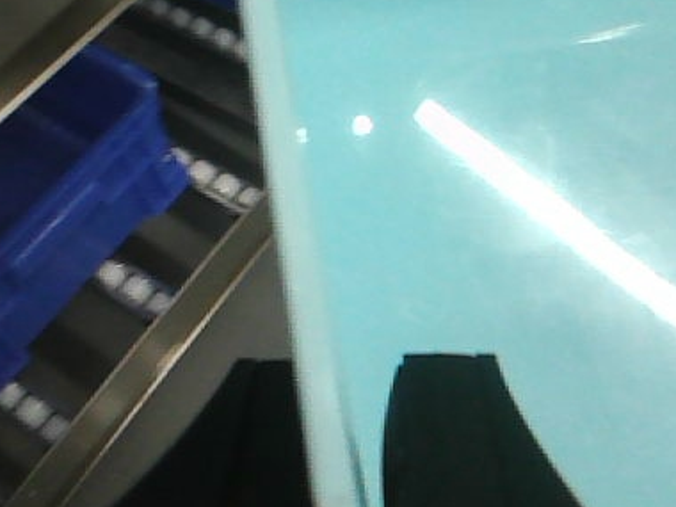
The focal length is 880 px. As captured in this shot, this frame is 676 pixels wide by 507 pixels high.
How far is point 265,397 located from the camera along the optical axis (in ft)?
0.334

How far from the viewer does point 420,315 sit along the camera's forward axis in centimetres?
19.7

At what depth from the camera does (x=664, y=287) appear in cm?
20.4

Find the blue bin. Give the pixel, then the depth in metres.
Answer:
(619, 130), 0.214 metres

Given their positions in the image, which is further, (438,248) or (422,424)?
(438,248)

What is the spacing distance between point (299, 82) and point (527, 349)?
88mm

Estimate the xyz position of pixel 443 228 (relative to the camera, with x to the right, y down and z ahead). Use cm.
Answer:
(2.5, -0.6, 20.5)

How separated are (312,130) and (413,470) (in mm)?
144

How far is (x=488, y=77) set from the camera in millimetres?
216

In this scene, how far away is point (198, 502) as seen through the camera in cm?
8.3

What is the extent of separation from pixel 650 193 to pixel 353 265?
0.074m

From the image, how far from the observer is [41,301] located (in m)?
0.886

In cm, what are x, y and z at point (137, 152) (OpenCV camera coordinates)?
(-19.8, -10.1, 86.7)

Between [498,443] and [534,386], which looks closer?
[498,443]

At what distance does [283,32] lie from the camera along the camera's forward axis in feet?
0.745

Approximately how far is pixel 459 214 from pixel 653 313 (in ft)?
0.160

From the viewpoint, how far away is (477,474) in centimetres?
8.6

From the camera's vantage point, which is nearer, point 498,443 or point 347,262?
point 498,443
